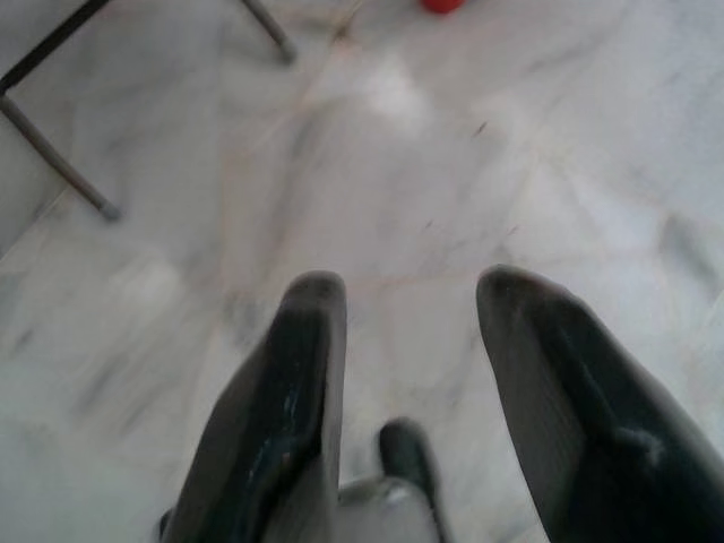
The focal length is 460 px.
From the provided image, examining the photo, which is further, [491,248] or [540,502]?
[491,248]

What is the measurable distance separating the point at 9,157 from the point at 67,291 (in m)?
0.296

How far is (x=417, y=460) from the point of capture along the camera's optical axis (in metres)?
0.638

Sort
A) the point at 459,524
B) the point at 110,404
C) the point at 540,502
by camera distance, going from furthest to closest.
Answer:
the point at 110,404 > the point at 459,524 > the point at 540,502

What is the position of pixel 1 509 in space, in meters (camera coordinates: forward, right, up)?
(0.766, -0.606, -0.403)

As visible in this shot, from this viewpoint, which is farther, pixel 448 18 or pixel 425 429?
pixel 448 18

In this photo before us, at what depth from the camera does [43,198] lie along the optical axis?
0.849 meters

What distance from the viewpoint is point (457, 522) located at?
619 millimetres

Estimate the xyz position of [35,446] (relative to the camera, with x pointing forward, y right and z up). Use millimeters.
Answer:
(769, -555, -300)

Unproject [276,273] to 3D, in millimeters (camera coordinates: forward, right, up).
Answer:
(729, -139, -7)

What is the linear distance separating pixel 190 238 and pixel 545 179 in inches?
23.43

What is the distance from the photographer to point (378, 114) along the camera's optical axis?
79.0 centimetres

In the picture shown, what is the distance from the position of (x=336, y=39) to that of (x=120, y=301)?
610 millimetres

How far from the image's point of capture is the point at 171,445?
2.289 feet

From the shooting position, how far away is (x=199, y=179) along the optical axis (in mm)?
816

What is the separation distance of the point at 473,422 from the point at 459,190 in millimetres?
345

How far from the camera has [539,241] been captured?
26.55 inches

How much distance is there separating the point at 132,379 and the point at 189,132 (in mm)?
444

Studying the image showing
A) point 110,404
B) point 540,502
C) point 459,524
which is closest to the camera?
point 540,502

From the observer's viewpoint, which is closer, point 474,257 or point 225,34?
point 474,257

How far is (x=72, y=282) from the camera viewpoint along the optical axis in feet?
2.680

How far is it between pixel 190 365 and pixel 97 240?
31.1cm

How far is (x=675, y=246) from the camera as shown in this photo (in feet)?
2.135
